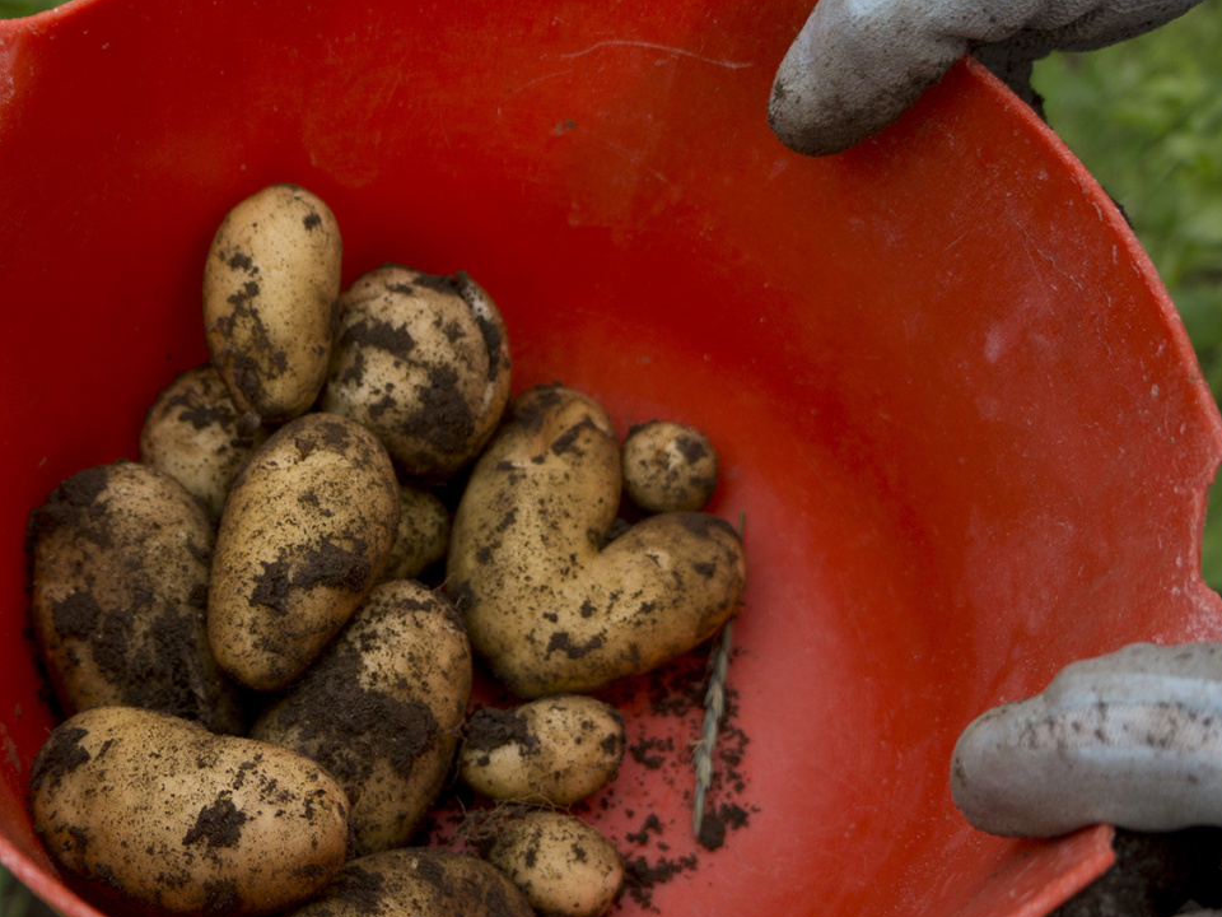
Quick one: is the heart-shaped potato @ (569, 562) under 4 inches wide? True or false?
=> True.
Which one is deeper in the image, the potato @ (187, 815) or the heart-shaped potato @ (569, 562)?
=> heart-shaped potato
